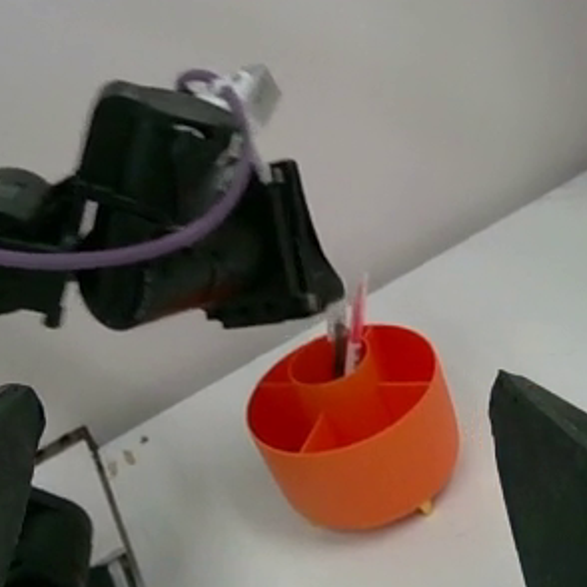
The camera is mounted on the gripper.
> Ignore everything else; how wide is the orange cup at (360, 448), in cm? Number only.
13.6
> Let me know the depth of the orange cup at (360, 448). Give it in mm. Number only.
516
